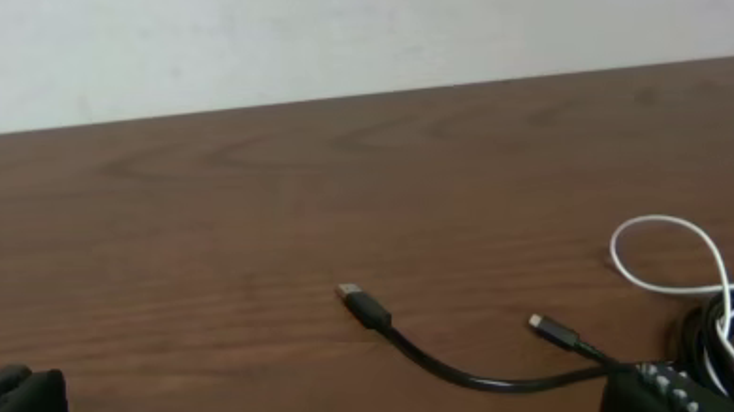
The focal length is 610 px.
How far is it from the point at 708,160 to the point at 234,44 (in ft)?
1.424

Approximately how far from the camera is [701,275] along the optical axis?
0.401 metres

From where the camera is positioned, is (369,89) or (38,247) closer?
(38,247)

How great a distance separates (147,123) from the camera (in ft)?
1.872

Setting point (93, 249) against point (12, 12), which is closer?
point (93, 249)

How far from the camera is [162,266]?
0.392 metres

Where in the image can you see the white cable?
(618, 245)

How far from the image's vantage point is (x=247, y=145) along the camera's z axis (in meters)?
0.537

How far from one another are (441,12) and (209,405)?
1.501ft

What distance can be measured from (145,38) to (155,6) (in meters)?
0.031

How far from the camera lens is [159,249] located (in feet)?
1.335

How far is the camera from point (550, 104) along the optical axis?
62.9 cm

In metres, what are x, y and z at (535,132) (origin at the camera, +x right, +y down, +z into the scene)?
(0.155, -0.068, 0.572)

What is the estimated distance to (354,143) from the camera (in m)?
0.545

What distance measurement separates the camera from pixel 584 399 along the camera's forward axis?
314 millimetres

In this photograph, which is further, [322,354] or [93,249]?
[93,249]

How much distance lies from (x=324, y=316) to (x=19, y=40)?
37.9 cm

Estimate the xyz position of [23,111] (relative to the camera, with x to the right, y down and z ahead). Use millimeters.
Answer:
(-315, -86, 540)

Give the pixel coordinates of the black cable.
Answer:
[463,382]
